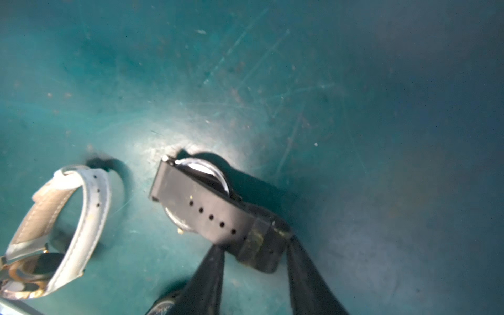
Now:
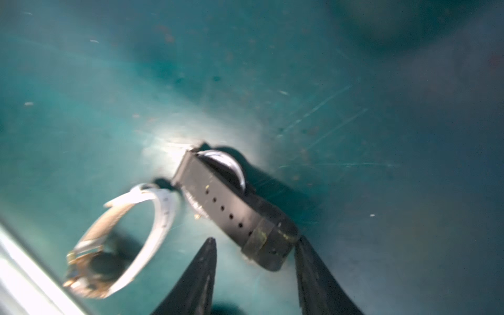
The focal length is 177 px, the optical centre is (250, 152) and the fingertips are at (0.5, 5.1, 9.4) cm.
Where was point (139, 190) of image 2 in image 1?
[61, 172]
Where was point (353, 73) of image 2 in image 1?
out of view
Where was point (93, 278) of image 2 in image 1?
[33, 279]
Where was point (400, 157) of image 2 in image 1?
[332, 74]
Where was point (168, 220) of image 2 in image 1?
[103, 199]
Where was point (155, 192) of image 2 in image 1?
[80, 171]
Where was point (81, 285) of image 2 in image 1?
[16, 288]
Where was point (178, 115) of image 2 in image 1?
[96, 83]
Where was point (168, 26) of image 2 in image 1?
out of view
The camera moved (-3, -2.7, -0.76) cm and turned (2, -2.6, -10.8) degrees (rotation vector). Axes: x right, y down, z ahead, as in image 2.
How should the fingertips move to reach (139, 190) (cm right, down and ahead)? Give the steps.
Match in image 1: (61, 172)
Lens distortion: small
Without the rotation = (61, 172) rotated by (-2, 2.6, 10.8) degrees = (76, 144)
Parallax in x = 76 - 139 = -63 px
Pixels from centre = 76 - 250 = -174 px
Depth = (focal length * move right - pixels from centre * move ahead) / parallax = (177 * (-3) - (-174) * (-0.76)) / (-63) = (-531 - 132.24) / (-63) = -663.24 / (-63) = 10.5 cm
Right of the camera = (x - centre x) * depth / focal length = (139 - 250) * 10.5 / 177 = -6.6 cm
Down from the camera = (y - centre y) * depth / focal length = (190 - 152) * 10.5 / 177 = 2.3 cm
Offset = (right, down, depth) - fingertips = (-6.6, 2.3, 10.5) - (0.5, 5.1, 9.4) = (-7.1, -2.8, 1.1) cm
Is that point where the fingertips would close? no
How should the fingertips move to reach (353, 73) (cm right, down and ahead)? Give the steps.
Match in image 1: out of view, so can't triangulate
Depth: about 9.6 cm
Right of the camera: about 5.6 cm
Down from the camera: about -4.0 cm
Offset = (right, down, depth) - fingertips = (5.6, -4.0, 9.6) - (0.5, 5.1, 9.4) = (5.1, -9.1, 0.2) cm
Is that point where the fingertips would close? no
